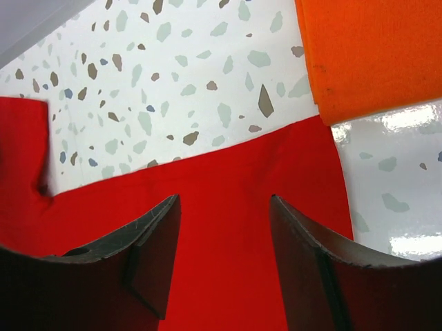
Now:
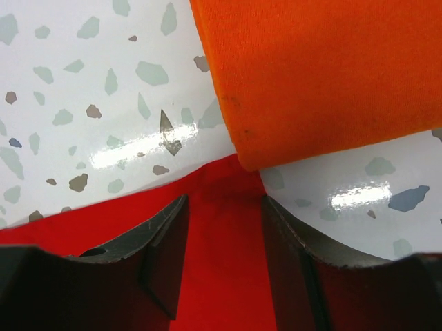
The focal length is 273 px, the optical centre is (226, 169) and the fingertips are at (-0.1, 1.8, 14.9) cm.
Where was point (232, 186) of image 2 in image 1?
[309, 140]
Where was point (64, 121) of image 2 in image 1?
[189, 93]
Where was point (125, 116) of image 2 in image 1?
[234, 88]
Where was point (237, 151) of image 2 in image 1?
[319, 107]
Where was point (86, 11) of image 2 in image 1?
[220, 18]
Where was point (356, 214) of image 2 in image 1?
[410, 165]
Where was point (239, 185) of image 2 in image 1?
[315, 140]
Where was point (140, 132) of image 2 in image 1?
[244, 100]
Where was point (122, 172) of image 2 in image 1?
[225, 130]
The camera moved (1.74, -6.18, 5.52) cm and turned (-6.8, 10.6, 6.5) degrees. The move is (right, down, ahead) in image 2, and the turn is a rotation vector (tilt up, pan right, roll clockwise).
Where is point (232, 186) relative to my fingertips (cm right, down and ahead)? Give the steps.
In image 1: (309, 140)
Lens distortion: small
Corrected for the turn = (309, 140) rotated by (6.8, -10.6, -6.5) degrees = (252, 102)
Parallax in y = 102 − 186 = -84 px
Pixels from centre = 102 − 169 = -67 px
Depth = (focal length × move down − pixels from centre × move ahead) ÷ parallax = (273 × (-6.18) − (-67) × 5.52) ÷ (-84) = (-1687.14 − (-369.84)) ÷ (-84) = -1317.3 ÷ (-84) = 15.7 cm
Right of the camera = (x − centre x) × depth ÷ focal length = (232 − 226) × 15.7 ÷ 273 = 0.3 cm
Down from the camera = (y − centre y) × depth ÷ focal length = (186 − 169) × 15.7 ÷ 273 = 1.0 cm
From the fingertips = (right, down, depth) − fingertips = (0.3, 1.0, 15.7) − (-0.1, 1.8, 14.9) = (0.4, -0.8, 0.8) cm
Would closing now pinch that exact spot? maybe
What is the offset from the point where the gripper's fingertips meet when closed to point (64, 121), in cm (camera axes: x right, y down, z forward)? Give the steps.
In image 1: (189, 93)
Lens distortion: small
Corrected for the turn = (189, 93) rotated by (6.8, -10.6, -6.5) degrees = (122, 60)
Parallax in y = 60 − 121 = -61 px
Pixels from centre = 60 − 169 = -109 px
Depth = (focal length × move down − pixels from centre × move ahead) ÷ parallax = (273 × (-6.18) − (-109) × 5.52) ÷ (-61) = (-1687.14 − (-601.68)) ÷ (-61) = -1085.46 ÷ (-61) = 17.8 cm
Right of the camera ≈ -10.7 cm
Down from the camera ≈ -3.2 cm
From the fingertips = (right, down, depth) − fingertips = (-10.7, -3.2, 17.8) − (-0.1, 1.8, 14.9) = (-10.6, -5.0, 2.9) cm
Would closing now pinch that exact spot? no
